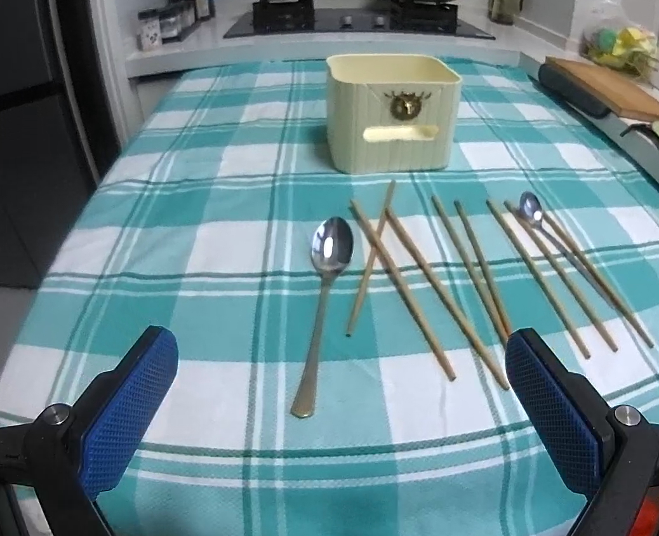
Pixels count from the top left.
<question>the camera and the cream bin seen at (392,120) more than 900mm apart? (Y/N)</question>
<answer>N</answer>
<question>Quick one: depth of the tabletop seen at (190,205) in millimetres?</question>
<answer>447mm</answer>
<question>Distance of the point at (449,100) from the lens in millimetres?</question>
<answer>428mm</answer>
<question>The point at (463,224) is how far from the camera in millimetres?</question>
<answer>419mm</answer>
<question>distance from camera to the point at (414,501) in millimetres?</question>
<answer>218mm</answer>
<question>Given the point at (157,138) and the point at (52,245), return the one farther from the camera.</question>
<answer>the point at (52,245)</answer>
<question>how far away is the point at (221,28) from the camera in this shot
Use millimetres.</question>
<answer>969mm</answer>
